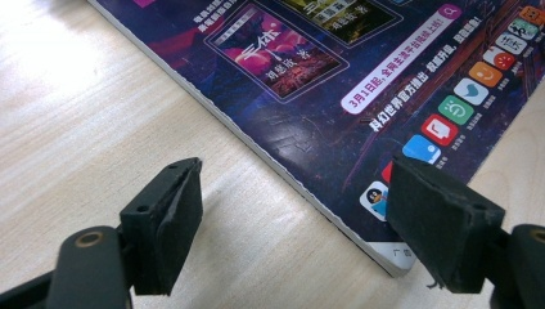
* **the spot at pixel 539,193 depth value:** 11 cm.
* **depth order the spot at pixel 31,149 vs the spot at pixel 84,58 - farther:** The spot at pixel 84,58.
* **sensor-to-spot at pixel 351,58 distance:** 14 cm.
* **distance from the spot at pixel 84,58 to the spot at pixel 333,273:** 16 cm.
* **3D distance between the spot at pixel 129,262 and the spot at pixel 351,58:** 13 cm.
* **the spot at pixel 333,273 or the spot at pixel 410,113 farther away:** The spot at pixel 410,113.
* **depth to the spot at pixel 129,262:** 6 cm.
